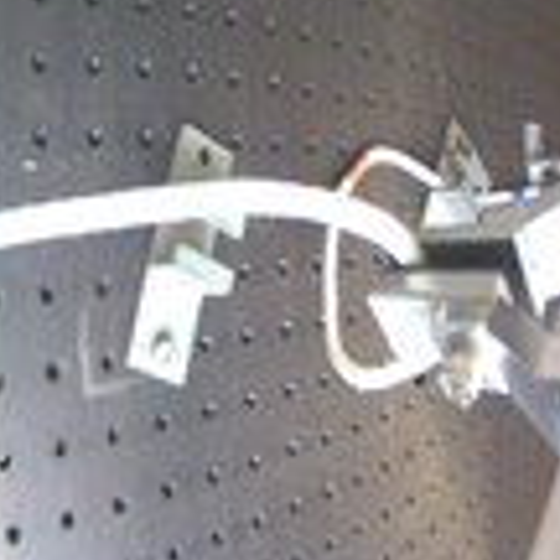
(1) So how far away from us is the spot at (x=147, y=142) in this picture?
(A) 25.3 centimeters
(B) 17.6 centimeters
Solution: A
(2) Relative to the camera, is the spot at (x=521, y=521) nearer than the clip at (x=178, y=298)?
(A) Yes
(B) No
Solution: B
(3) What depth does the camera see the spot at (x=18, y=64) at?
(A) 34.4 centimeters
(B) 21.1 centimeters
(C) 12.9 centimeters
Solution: B
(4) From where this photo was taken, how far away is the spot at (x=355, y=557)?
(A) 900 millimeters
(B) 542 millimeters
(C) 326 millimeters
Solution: C
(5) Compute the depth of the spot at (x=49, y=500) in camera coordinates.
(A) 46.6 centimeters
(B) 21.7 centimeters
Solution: B
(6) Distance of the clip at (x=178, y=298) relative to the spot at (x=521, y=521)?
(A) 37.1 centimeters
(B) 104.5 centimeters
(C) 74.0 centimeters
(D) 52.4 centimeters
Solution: A
